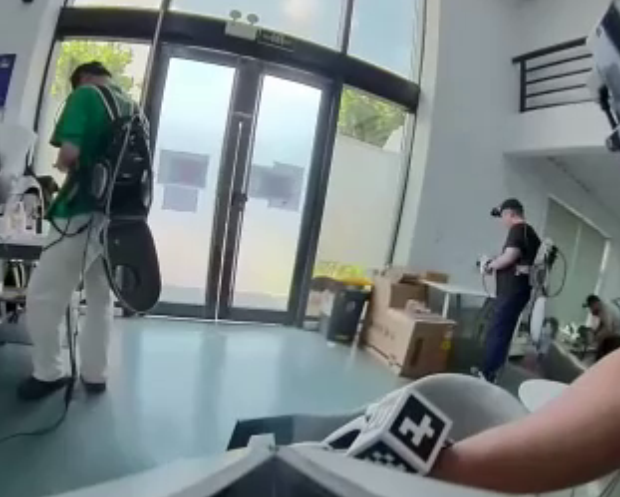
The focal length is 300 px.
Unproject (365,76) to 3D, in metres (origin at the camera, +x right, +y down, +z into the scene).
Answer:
(0.556, -1.673, 2.832)

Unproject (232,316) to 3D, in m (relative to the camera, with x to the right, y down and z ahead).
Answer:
(-0.720, 0.623, 2.685)

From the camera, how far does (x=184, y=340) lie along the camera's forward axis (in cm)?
209.0

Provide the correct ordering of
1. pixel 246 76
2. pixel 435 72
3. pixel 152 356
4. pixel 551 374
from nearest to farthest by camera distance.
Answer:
pixel 152 356 < pixel 246 76 < pixel 435 72 < pixel 551 374

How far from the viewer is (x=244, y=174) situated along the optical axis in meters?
2.606

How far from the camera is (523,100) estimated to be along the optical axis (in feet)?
10.556

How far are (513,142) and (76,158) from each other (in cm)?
404.3

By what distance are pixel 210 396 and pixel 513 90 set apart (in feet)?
14.585

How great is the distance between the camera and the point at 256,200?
2679 millimetres

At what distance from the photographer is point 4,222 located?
133.3cm

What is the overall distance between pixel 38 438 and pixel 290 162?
8.679 feet

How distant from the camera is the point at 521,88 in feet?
10.579

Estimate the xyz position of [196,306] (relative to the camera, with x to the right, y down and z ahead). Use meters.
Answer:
(-1.021, 0.506, 2.555)

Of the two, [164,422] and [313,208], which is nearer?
[164,422]

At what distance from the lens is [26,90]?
1.652 metres

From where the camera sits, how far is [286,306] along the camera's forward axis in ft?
9.492

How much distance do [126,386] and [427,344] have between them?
2.150 metres

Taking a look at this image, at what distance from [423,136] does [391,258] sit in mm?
1278

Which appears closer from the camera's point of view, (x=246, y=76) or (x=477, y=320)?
(x=246, y=76)

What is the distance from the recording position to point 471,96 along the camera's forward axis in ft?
9.946

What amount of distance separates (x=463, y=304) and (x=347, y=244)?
4.381 ft

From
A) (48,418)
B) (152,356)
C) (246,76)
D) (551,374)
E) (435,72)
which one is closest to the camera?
(48,418)

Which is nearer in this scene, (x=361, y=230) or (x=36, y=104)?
(x=36, y=104)
